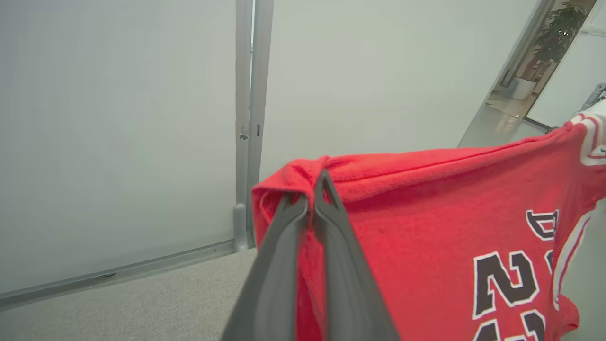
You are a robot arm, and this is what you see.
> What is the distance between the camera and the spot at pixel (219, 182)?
64.8 centimeters
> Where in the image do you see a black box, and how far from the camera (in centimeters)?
Not in the image
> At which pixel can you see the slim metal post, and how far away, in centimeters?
(248, 119), 58.5 centimeters
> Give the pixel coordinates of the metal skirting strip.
(119, 270)
